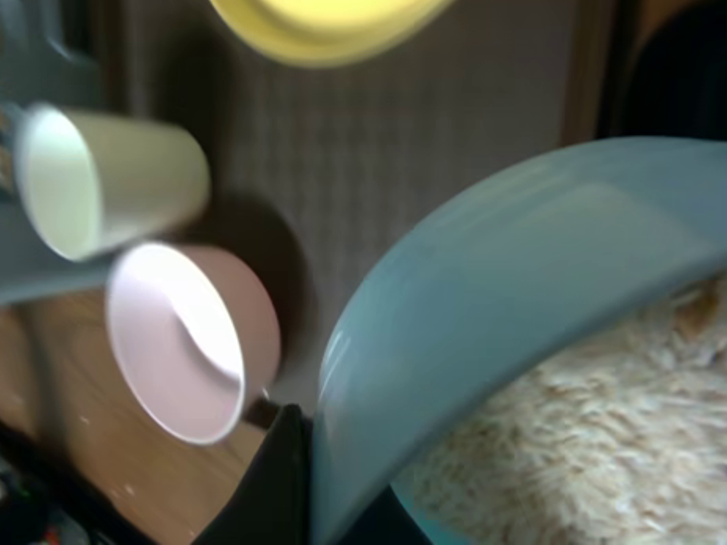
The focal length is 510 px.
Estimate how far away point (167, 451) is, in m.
0.41
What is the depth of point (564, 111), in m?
0.19
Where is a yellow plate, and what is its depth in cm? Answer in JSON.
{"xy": [318, 22], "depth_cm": 24.9}
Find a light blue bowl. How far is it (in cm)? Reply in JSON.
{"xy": [619, 216], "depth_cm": 6.8}
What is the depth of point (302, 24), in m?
0.25
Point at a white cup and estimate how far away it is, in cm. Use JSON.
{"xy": [112, 172], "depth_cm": 25.9}
